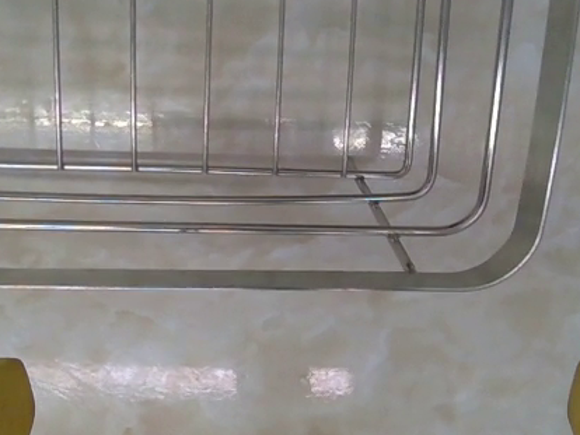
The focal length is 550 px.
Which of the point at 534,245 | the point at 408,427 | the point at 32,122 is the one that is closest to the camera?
the point at 534,245

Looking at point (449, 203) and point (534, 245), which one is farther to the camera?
point (449, 203)

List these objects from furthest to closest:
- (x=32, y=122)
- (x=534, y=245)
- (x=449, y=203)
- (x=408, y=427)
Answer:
1. (x=408, y=427)
2. (x=449, y=203)
3. (x=32, y=122)
4. (x=534, y=245)

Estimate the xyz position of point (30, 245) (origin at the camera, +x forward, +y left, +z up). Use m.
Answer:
(0.261, 0.122, -0.013)

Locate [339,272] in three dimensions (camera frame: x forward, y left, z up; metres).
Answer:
(0.165, -0.015, -0.016)

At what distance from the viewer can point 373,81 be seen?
0.839 ft

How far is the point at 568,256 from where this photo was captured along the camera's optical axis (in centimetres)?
28.8

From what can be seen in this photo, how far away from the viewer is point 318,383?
0.960 ft

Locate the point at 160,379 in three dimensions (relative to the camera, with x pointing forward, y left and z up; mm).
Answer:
(284, 65, -81)

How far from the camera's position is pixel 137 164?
256 mm

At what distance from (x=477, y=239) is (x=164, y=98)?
0.17 m

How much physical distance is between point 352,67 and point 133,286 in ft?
0.49

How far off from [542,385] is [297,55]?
22.2cm

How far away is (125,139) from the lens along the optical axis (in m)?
0.25

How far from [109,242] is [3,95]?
0.267ft

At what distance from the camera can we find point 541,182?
160 mm

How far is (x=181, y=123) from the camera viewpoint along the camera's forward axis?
25.3 cm

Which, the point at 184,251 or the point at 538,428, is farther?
the point at 538,428

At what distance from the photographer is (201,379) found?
0.29m

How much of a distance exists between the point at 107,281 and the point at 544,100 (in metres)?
0.14

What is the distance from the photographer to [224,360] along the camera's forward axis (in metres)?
0.28

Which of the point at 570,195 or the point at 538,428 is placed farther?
the point at 538,428
